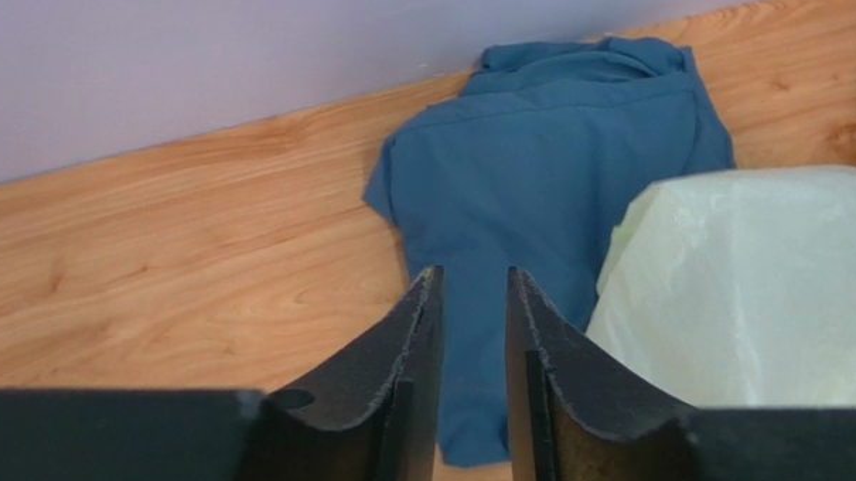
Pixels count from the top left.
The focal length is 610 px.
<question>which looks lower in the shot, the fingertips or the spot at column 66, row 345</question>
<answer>the spot at column 66, row 345</answer>
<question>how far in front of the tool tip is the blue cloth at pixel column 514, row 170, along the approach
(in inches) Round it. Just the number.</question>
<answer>9</answer>
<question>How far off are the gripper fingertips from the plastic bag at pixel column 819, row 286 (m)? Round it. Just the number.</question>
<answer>0.24</answer>
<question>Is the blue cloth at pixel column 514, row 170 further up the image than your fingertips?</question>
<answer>yes</answer>
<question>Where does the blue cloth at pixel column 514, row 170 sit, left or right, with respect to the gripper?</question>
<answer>right</answer>
